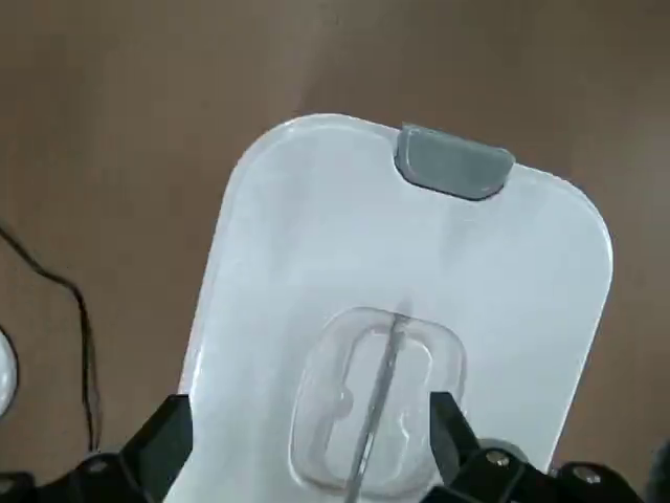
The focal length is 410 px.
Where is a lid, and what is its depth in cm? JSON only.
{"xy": [361, 283], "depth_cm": 23.7}
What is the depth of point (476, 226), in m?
0.233
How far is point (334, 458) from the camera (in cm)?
25.2
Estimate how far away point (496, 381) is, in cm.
24.8
